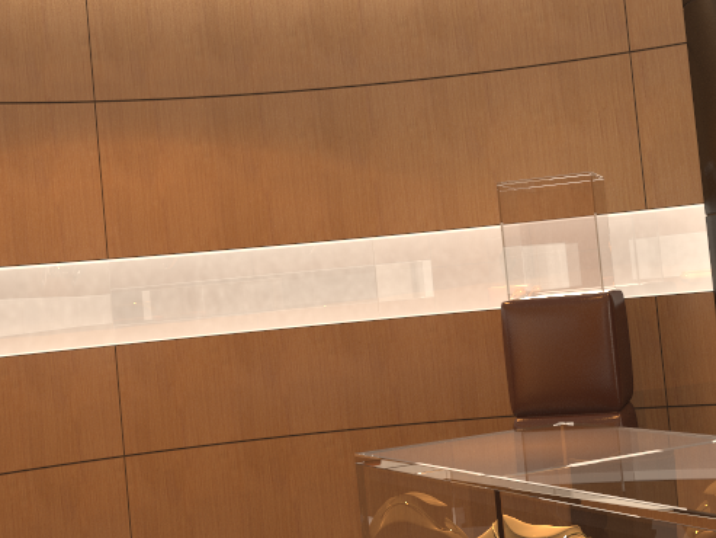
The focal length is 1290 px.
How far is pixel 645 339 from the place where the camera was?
610 cm

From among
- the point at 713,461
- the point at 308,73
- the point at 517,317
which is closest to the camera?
the point at 713,461

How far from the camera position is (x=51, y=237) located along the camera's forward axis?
5874mm

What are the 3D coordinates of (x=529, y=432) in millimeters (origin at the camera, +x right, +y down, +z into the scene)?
(412, 393, 3146)

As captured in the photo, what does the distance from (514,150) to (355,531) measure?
199 centimetres

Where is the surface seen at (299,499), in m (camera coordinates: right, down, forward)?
(-0.28, 1.11, 6.22)

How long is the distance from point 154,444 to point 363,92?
197 cm

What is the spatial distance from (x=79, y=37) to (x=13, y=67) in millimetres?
353

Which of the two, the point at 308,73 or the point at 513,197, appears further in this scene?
the point at 308,73

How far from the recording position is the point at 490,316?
6.26m

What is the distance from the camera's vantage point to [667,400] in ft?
19.9

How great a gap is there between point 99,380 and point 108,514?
615 millimetres

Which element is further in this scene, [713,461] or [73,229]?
[73,229]

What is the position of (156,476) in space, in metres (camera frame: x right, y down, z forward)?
(-0.95, 0.97, 6.03)

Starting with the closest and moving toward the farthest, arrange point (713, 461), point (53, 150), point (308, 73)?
point (713, 461) < point (53, 150) < point (308, 73)

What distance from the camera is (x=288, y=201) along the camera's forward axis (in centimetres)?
626

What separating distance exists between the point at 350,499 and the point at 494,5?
8.18 ft

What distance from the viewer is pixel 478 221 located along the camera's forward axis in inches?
247

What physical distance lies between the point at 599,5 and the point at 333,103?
53.1 inches

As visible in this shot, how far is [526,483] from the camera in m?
2.40

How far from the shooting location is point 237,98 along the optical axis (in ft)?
20.4

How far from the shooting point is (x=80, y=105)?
5972 millimetres

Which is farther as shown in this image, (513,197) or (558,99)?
(558,99)
